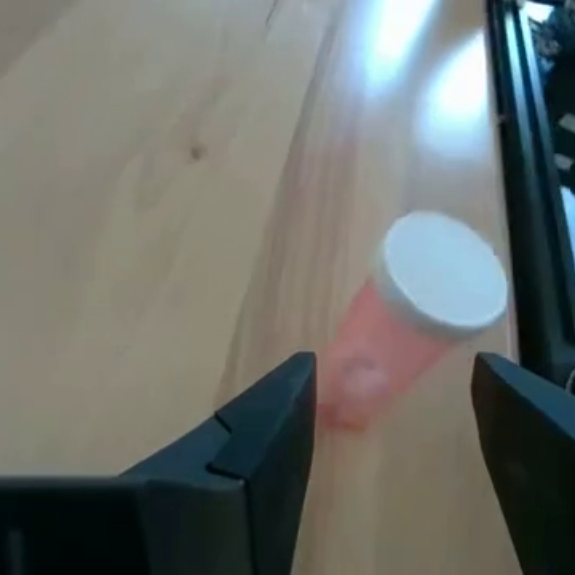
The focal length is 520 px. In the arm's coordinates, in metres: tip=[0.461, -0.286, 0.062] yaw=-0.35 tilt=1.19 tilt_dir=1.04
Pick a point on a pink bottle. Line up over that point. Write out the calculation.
Pink bottle: pixel (408, 328)
Going straight down, the gripper lands at: (391, 382)
Error right in the image ≈ -0.004 m
Error up in the image ≈ 0.002 m
Image right, in the arm's axes = (cos(yaw), sin(yaw)) = (cos(-0.35), sin(-0.35)) = (0.939, -0.343)
Image up, in the arm's axes = (-sin(yaw), cos(yaw)) = (0.343, 0.939)
Move = error right × image right + error up × image up = -0.004 × (0.939, -0.343) + 0.002 × (0.343, 0.939) = (-0.003, 0.003) m
New position = tip + move = (0.461, -0.286) + (-0.003, 0.003) = (0.458, -0.283) m
Distance to move = √((-0.003)² + 0.003²) = 0.004 m
Already lined up (within 0.02 m)? 0.004 < 0.02, so yes
